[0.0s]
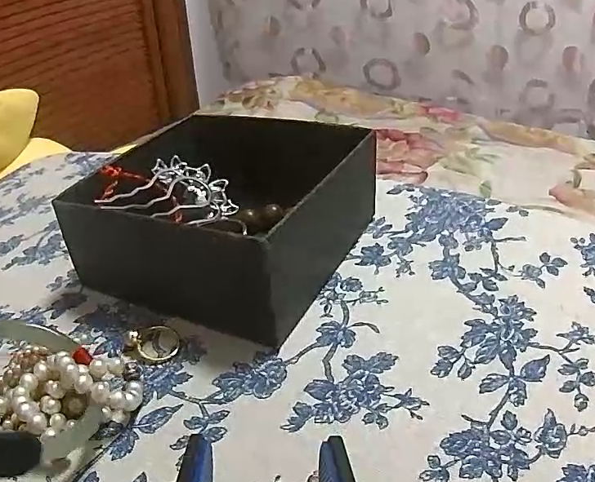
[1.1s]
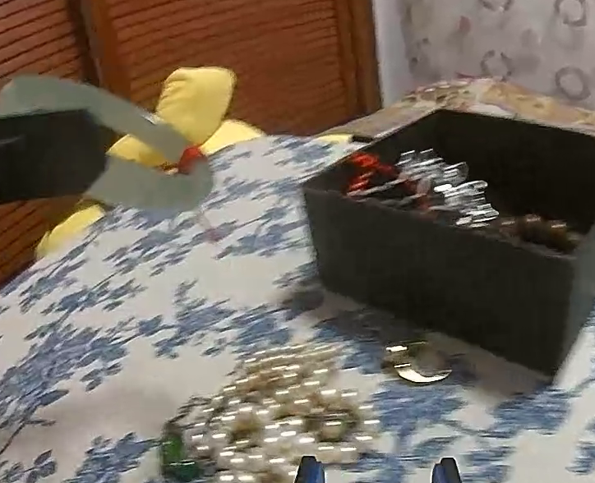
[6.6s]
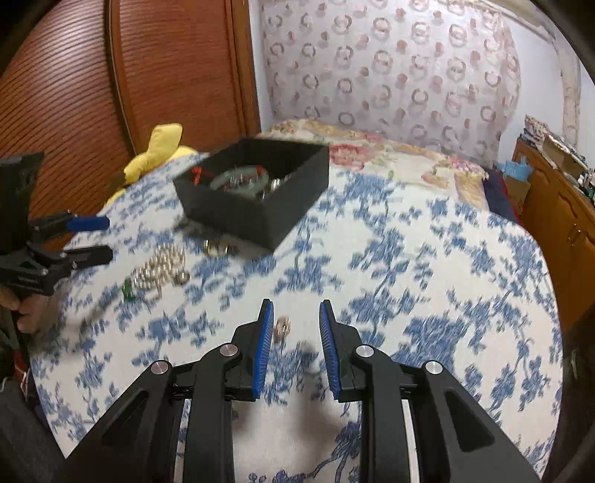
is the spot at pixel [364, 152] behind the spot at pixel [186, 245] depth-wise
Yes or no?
Yes
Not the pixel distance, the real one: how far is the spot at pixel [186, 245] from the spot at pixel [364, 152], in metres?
1.079
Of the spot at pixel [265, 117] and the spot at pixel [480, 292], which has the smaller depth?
spot at pixel [480, 292]
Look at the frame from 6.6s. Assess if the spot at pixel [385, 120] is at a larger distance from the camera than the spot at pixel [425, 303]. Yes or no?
Yes
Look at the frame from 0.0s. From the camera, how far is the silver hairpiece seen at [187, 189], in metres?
0.305
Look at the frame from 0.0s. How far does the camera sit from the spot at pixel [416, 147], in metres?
1.175
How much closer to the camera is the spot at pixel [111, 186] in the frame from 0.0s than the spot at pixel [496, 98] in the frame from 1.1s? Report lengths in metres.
1.044
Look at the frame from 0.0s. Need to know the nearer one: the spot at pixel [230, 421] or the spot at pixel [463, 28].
spot at pixel [230, 421]
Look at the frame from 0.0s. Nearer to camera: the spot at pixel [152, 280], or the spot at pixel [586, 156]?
spot at pixel [152, 280]
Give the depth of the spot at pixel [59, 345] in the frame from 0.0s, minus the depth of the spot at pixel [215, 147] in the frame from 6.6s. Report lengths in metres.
-0.923
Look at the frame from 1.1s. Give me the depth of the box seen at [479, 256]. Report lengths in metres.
0.173
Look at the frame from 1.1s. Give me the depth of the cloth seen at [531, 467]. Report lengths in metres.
0.144
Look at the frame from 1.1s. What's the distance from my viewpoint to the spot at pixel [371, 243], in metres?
0.214
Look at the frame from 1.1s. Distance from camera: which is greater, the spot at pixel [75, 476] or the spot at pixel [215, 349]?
spot at pixel [215, 349]
